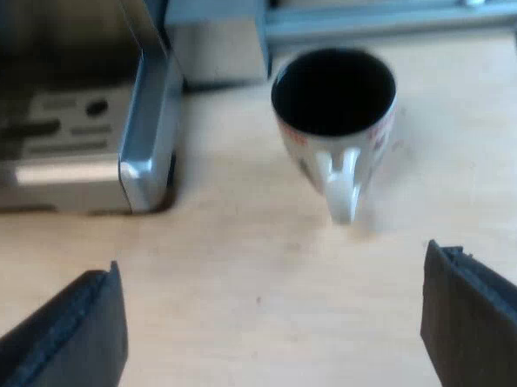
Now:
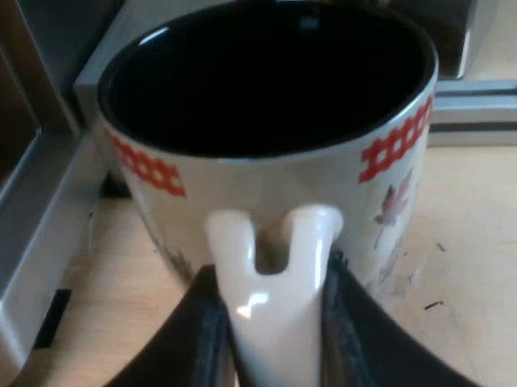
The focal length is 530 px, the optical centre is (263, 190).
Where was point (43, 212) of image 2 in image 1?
[160, 107]
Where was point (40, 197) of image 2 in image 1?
[155, 98]
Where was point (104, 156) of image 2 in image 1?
[182, 66]
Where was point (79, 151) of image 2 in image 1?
[170, 65]
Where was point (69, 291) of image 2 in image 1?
[175, 155]
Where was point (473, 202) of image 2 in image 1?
[423, 81]
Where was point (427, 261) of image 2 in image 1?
[392, 121]
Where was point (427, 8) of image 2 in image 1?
out of view
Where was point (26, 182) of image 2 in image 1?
[143, 88]
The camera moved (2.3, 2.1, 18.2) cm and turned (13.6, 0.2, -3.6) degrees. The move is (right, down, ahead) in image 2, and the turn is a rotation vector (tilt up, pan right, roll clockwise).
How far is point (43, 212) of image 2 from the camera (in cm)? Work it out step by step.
In image 1: (160, 107)
Lens distortion: small
Without the rotation = (160, 107) rotated by (-13.6, -0.2, 3.6) degrees = (161, 227)
Shift in x = 161 - 43 = 118 px
Pixels from centre = 161 - 263 = -102 px
Depth = (focal length * move right - pixels from centre * move ahead) / shift = (530 * 2.3 - (-102) * 18.2) / 118 = (1219 - (-1856.4)) / 118 = 3075.4 / 118 = 26.1 cm
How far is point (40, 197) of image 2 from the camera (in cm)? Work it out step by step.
In image 1: (155, 98)
Lens distortion: small
Without the rotation = (155, 98) rotated by (-13.6, -0.2, 3.6) degrees = (157, 218)
Shift in x = 157 - 40 = 117 px
Pixels from centre = 157 - 263 = -106 px
Depth = (focal length * move right - pixels from centre * move ahead) / shift = (530 * 2.3 - (-106) * 18.2) / 117 = (1219 - (-1929.2)) / 117 = 3148.2 / 117 = 26.9 cm
